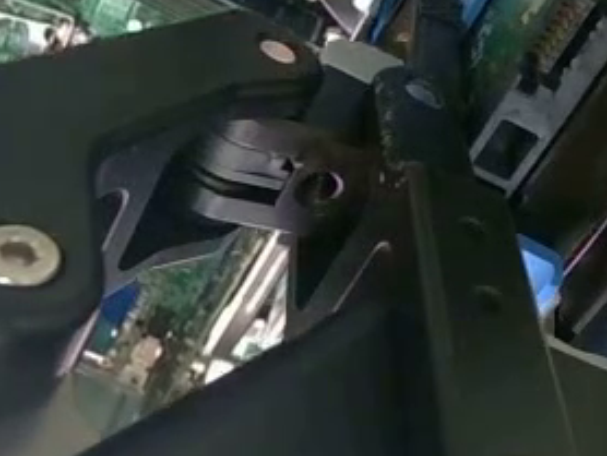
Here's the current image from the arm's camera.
> closest to cam between the spot at pixel 381,286 and the spot at pixel 25,286? Tell me briefly.
The spot at pixel 25,286 is the nearer one.
> Please tell me the depth of the spot at pixel 132,46 as seen from the camera. Use m. Tell me briefly.
Approximately 0.103 m.
> How far away from the viewer does the spot at pixel 55,256 sit in m? Tell me briefly.
I'd estimate 0.075 m.
> Order the spot at pixel 116,315 and the spot at pixel 306,354 by distance to the camera: which is closest? Tell me briefly.
It looks like the spot at pixel 306,354 is nearer.
> Can you tell if the spot at pixel 51,204 is more than 0.18 m away from the camera?
no
